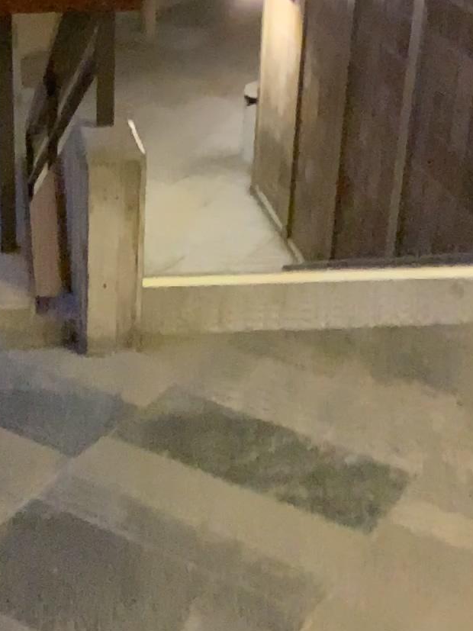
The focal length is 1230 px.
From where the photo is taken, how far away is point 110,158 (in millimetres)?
2695

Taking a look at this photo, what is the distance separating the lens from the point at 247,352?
2984 millimetres

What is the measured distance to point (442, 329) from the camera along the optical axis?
10.4 feet

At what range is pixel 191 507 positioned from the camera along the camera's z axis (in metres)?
2.40

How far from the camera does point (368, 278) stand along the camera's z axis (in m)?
3.41

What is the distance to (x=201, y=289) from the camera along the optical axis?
318 cm

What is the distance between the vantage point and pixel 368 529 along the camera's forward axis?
7.77 feet

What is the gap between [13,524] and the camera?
7.57 ft

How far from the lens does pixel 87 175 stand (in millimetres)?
2705
